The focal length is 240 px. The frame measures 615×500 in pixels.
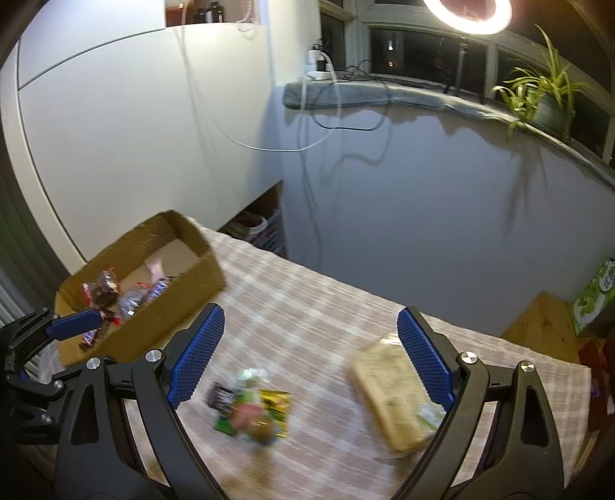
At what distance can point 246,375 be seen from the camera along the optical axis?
200mm

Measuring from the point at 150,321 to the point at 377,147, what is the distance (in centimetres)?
59.4

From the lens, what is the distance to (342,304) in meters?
0.27

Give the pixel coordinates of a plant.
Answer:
(538, 96)

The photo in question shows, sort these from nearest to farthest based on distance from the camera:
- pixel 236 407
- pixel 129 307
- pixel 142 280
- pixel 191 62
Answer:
pixel 236 407 → pixel 129 307 → pixel 142 280 → pixel 191 62

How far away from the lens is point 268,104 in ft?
1.96

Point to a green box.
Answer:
(595, 296)

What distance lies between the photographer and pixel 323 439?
0.16 metres

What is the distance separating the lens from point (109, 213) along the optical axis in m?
0.32

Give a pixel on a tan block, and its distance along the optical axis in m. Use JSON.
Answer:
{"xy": [388, 389], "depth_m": 0.161}

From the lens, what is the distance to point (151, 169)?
1.240ft

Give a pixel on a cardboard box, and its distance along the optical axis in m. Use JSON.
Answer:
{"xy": [168, 307], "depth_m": 0.226}

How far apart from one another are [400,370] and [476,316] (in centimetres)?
74.8

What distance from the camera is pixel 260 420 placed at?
0.16m

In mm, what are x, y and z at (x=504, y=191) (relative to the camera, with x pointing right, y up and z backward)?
(479, 126, -421)

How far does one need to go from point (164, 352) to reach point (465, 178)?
623 mm

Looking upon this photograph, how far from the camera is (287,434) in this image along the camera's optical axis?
16.2 centimetres

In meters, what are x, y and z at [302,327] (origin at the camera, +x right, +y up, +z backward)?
(-0.006, -0.092, -0.247)

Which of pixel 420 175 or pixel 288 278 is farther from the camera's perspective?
pixel 420 175

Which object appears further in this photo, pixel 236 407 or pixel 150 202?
pixel 150 202

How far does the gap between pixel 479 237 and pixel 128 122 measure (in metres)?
0.85
